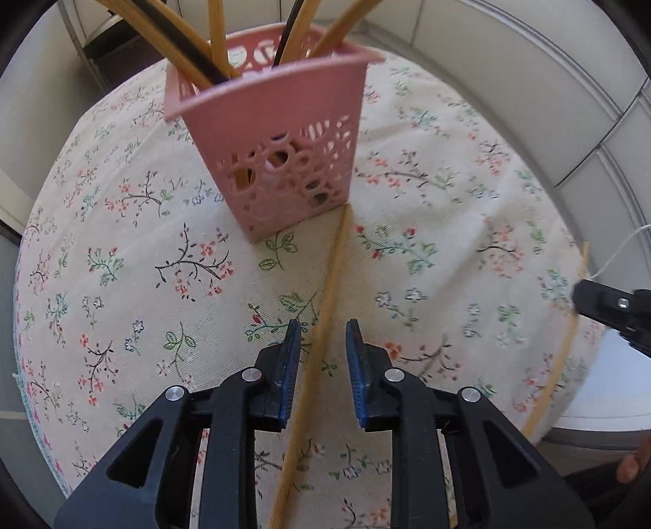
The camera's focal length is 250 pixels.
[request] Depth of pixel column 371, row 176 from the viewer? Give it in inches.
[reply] It's 6.6 inches away.
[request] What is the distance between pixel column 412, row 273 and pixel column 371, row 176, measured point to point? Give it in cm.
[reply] roughly 7.4 centimeters
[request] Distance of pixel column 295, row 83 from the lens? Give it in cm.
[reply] About 6.6 centimeters.
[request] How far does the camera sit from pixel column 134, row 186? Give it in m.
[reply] Pixel column 134, row 186 sits about 0.161 meters away.
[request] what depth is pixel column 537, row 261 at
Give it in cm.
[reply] 15.5 centimeters.
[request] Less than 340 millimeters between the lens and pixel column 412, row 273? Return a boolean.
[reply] True
